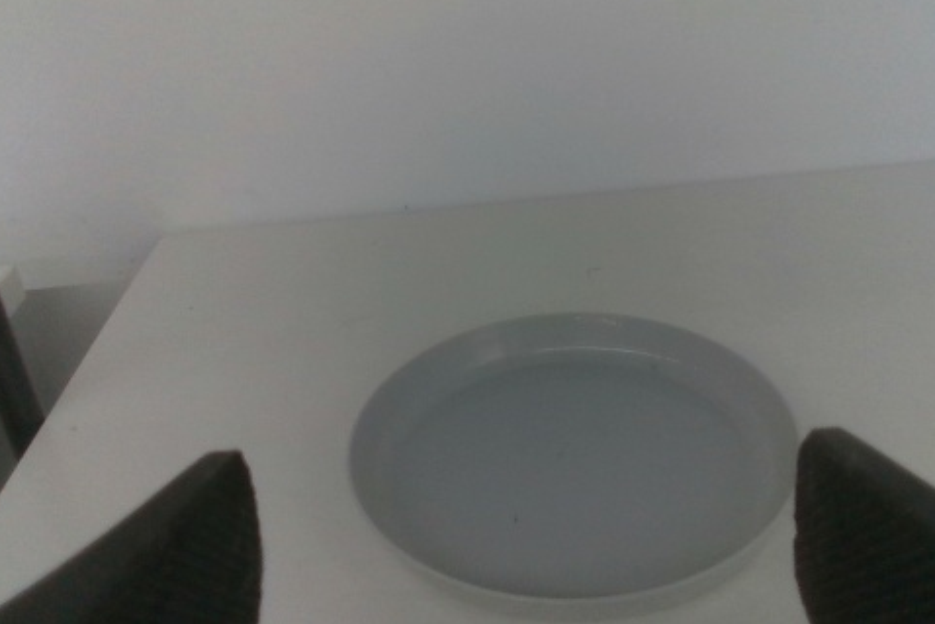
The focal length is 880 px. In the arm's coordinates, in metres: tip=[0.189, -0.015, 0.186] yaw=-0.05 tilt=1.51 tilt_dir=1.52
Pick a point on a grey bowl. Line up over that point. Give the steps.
Grey bowl: at (578, 452)
Spot straight below the gripper: below the image
Offset right in the image ≈ 0.020 m
Offset up in the image ≈ 0.220 m
Image right, in the arm's axes = (cos(yaw), sin(yaw)) = (cos(-0.05), sin(-0.05)) = (0.999, -0.050)
Image up, in the arm's axes = (-sin(yaw), cos(yaw)) = (0.050, 0.999)
Move = offset right · image right + offset up · image up = 0.020 · (0.999, -0.050) + 0.220 · (0.050, 0.999) = (0.031, 0.219) m
Target = tip + move = (0.189, -0.015) + (0.031, 0.219) = (0.220, 0.204) m
Distance to move = √(0.031² + 0.219²) = 0.221 m
Lined up already (within 0.02 m)? 0.221 ≥ 0.02, so no
